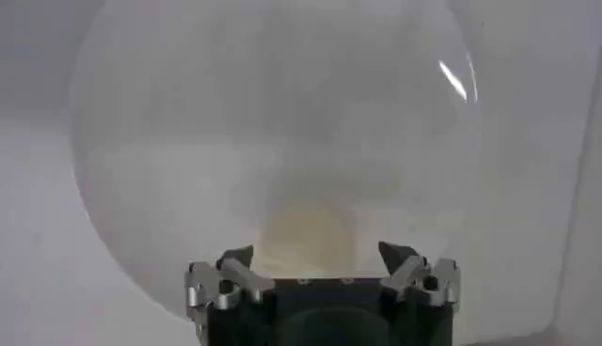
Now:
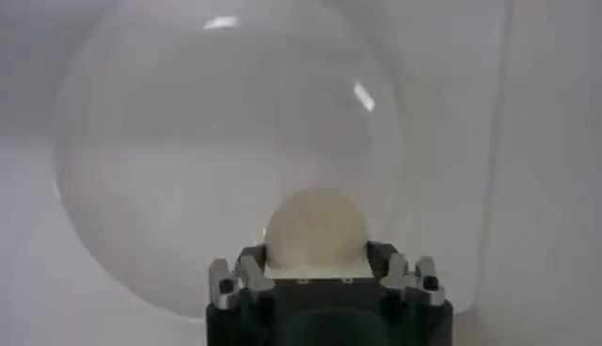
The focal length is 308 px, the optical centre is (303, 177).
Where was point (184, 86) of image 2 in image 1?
[226, 54]
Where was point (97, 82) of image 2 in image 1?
[123, 48]
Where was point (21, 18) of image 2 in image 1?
out of view
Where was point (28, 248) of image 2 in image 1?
[48, 246]
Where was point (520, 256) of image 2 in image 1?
out of view
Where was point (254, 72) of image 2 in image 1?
[309, 39]
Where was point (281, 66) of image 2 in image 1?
[342, 31]
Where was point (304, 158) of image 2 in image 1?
[365, 145]
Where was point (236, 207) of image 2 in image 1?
[284, 203]
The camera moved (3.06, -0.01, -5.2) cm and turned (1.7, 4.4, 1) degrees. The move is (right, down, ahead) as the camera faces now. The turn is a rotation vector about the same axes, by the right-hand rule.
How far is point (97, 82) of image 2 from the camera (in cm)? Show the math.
Same point in image 1: (123, 48)
Lens distortion: small
Without the rotation = (123, 48) rotated by (-1.7, -4.4, -1) degrees = (90, 56)
Parallax in y = 56 − 82 = -26 px
Pixels from centre = 56 − 177 = -121 px
Depth = (focal length × move down − pixels from centre × move ahead) ÷ parallax = (308 × (-0.01) − (-121) × (-5.2)) ÷ (-26) = (-3.08 − 629.2) ÷ (-26) = -632.28 ÷ (-26) = 24.3 cm
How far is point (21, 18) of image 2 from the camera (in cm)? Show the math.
Same point in image 1: out of view, so can't triangulate
Depth ≈ 23.7 cm
